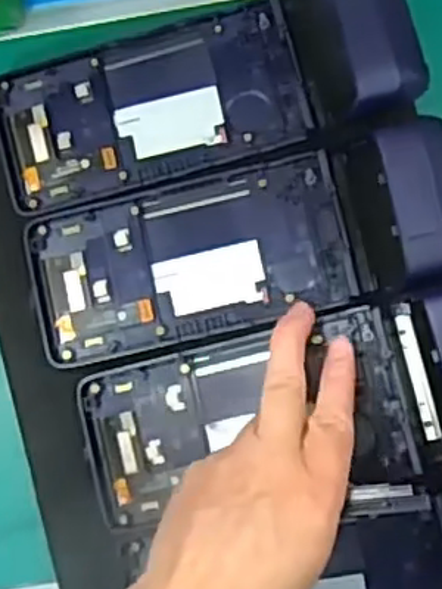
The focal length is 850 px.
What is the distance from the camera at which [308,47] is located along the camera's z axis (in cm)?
43.6

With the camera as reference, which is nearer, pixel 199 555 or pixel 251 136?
pixel 199 555

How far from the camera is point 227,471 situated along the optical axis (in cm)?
36.4

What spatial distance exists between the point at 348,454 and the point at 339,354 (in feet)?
0.153

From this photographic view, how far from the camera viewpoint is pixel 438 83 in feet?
1.449

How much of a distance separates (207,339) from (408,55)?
17.4 cm

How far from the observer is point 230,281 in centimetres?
44.2

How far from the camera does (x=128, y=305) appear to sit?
45.0 cm

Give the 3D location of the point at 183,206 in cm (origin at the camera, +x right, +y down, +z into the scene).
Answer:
(-2.0, -4.7, 44.9)

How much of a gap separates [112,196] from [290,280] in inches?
4.13

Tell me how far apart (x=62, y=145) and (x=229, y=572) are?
9.40 inches

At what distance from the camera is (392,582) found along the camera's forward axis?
430 millimetres

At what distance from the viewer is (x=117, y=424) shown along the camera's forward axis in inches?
17.57

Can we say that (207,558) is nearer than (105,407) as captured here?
Yes

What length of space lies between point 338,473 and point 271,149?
17.2cm

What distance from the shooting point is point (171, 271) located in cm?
44.8

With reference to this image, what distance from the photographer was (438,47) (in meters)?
0.444

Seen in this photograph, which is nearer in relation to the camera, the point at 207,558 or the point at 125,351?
the point at 207,558

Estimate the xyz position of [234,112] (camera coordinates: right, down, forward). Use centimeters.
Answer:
(0.7, -9.7, 44.6)

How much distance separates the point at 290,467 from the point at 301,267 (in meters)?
0.117

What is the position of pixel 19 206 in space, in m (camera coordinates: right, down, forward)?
(-0.108, -0.047, 0.459)
